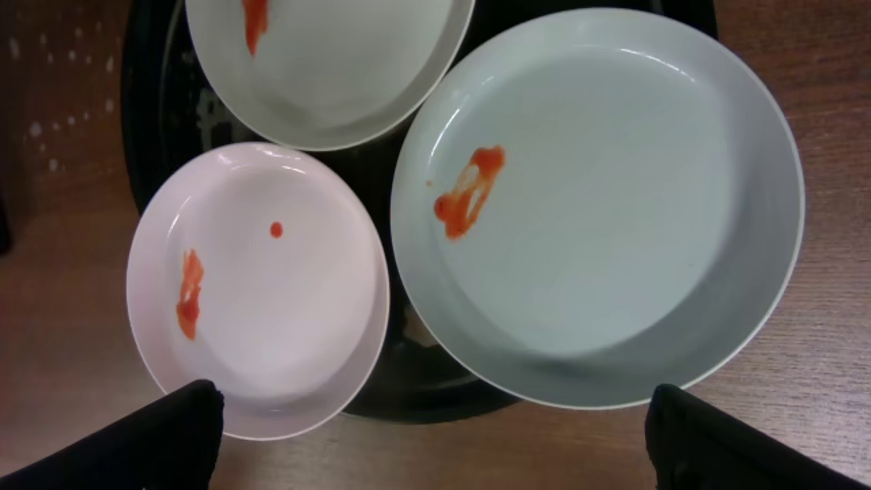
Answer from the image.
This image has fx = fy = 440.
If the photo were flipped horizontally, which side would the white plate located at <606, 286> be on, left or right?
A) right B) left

B)

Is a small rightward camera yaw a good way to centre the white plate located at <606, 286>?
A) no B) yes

B)

